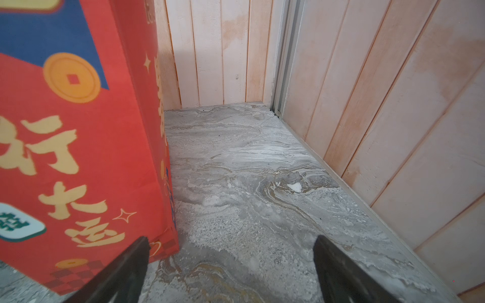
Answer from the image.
How far sideways must you move the gripper to be aligned with the red paper bag at (78, 146)? Report lengths in inches.
left 3
From this vantage point, how far off is the red paper bag at (78, 146)? Report lengths in inches. Leave out the unit.
4
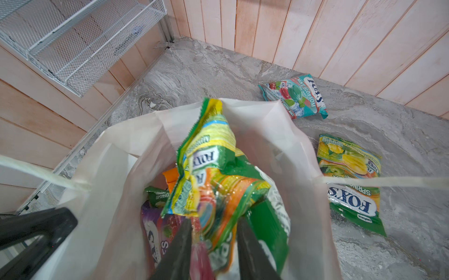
How far sideways must you move the gripper to be aligned with the paper bag at (267, 121)? Report lengths in inches.
right 2
From this vantage point, how far off is the paper bag at (267, 121)? Report lengths in inches. Leave out the unit.
6
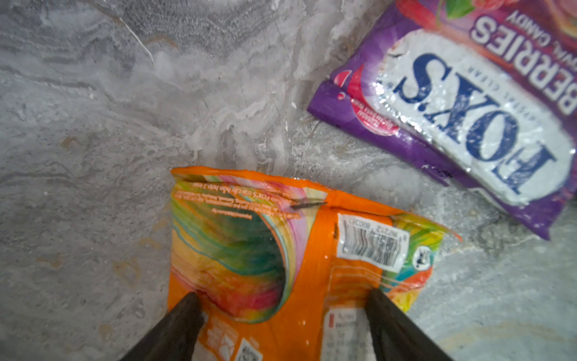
How far sideways must you move the gripper to be aligned with the purple pouch at (468, 109)? Report lengths in inches.
right 3
From this vantage point, how far off is the purple pouch at (468, 109)? Report lengths in inches. Leave out the unit.
3
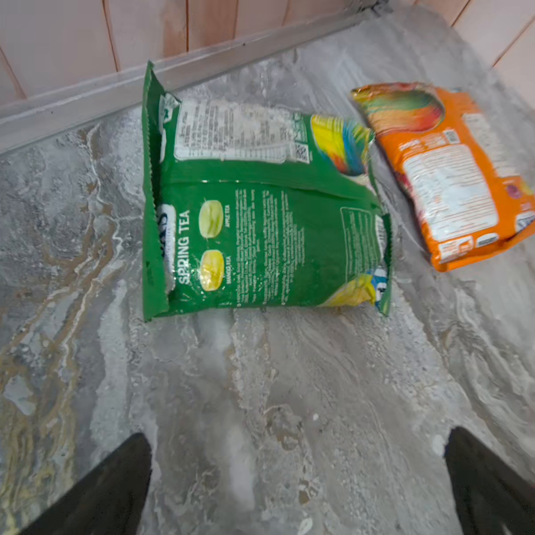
How far sideways must you move the gripper to be aligned with the orange pouch at (452, 176)? Report lengths in inches.
right 5
From this vantage point, how far off is the green pouch at (263, 217)? Report lengths in inches. Leave out the unit.
6
